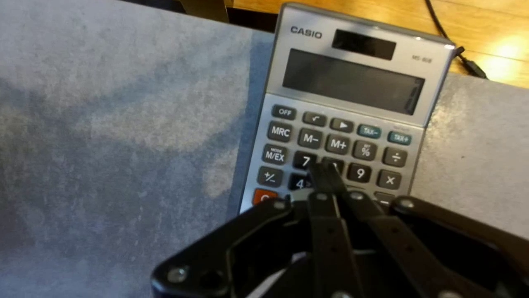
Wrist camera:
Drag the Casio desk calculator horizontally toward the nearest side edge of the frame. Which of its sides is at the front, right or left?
Right
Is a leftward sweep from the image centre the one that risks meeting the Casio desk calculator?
No
